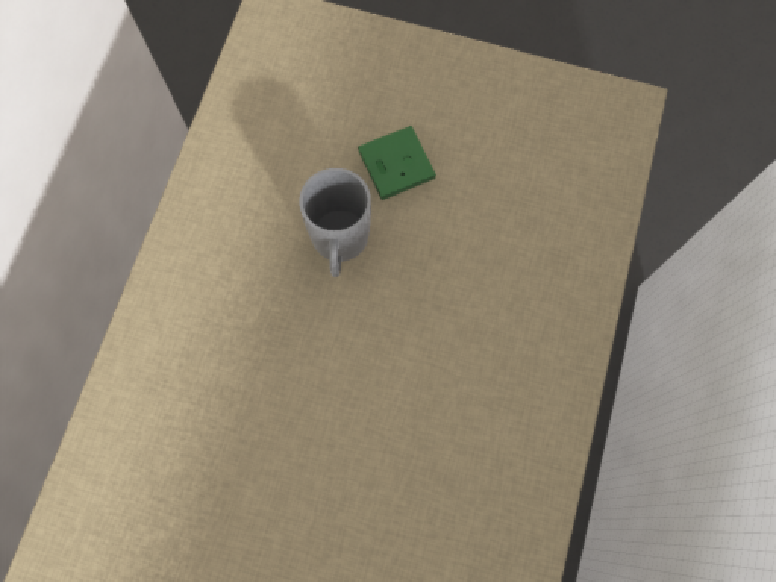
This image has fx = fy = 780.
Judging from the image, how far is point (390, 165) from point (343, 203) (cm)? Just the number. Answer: 8.0
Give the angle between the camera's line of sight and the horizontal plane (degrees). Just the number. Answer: 73
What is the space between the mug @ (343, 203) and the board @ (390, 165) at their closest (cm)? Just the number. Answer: 3.2
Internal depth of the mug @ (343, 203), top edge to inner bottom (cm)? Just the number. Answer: 10.4
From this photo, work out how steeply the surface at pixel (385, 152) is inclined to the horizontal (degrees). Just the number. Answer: 1
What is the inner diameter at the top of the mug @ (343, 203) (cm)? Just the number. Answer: 7.2
